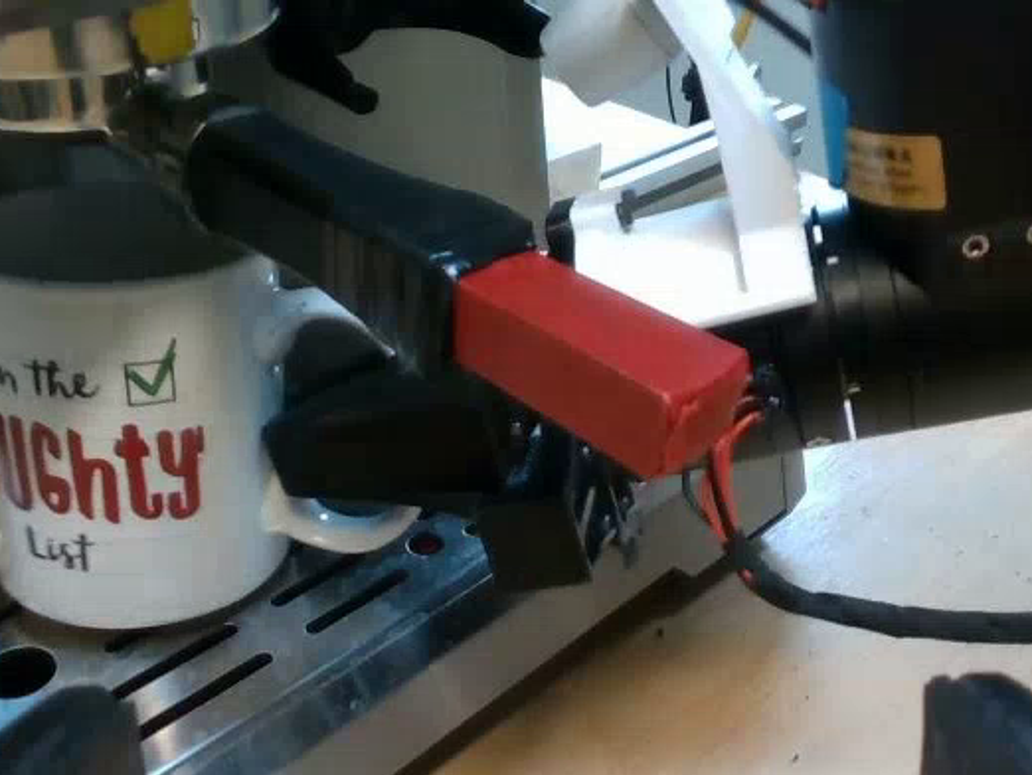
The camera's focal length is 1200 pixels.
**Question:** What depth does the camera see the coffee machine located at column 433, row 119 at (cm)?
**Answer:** 39.2 cm.

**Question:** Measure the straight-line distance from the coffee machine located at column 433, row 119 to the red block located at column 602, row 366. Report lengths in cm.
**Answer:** 24.1 cm.

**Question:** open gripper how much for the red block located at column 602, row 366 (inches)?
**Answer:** 0.9 in.

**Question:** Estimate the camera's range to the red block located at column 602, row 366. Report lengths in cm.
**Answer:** 17.9 cm.

